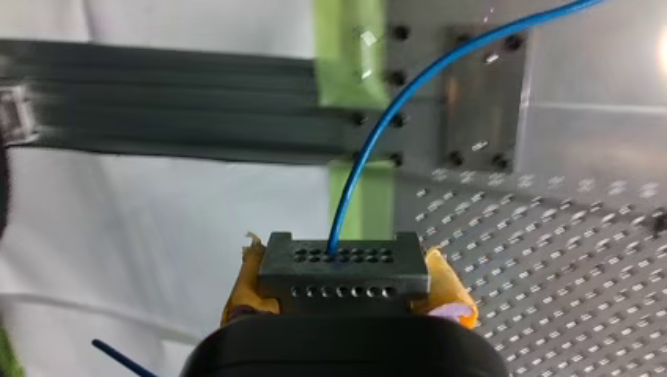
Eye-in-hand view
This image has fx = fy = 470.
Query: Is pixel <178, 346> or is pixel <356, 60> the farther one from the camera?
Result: Pixel <178, 346>.
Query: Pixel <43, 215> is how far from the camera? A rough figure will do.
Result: 46 cm.
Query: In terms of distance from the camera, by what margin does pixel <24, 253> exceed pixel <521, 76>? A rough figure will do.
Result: 18 cm.
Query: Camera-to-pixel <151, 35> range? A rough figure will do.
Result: 36 cm.
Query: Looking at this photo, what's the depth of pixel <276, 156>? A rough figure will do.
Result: 38 cm.
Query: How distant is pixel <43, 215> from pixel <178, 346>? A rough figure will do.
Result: 18 cm.
